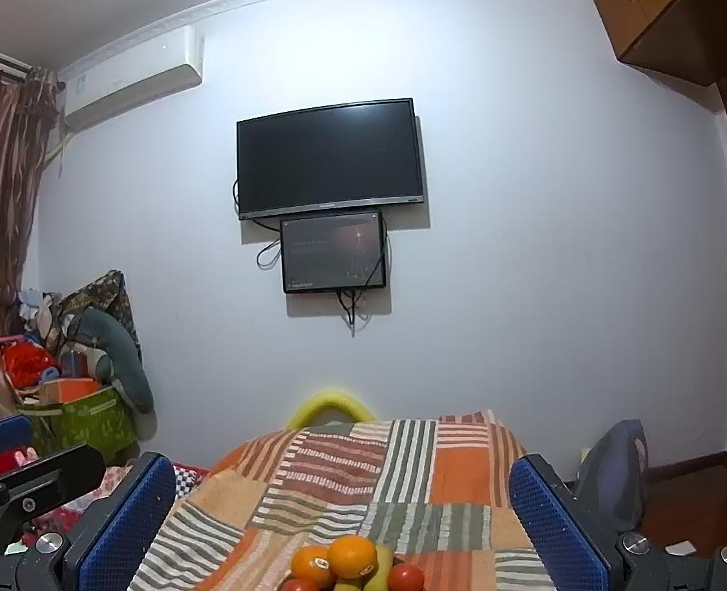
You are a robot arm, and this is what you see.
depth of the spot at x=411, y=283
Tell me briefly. The spot at x=411, y=283 lies at roughly 61.0 inches from the camera.
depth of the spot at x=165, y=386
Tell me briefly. The spot at x=165, y=386 lies at roughly 65.5 inches from the camera.
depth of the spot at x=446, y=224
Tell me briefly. The spot at x=446, y=224 lies at roughly 60.3 inches from the camera.
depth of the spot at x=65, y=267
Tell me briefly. The spot at x=65, y=267 lies at roughly 67.6 inches from the camera.
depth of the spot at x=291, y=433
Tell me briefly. The spot at x=291, y=433 lies at roughly 33.4 inches from the camera.
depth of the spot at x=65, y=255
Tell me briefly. The spot at x=65, y=255 lies at roughly 67.6 inches from the camera.
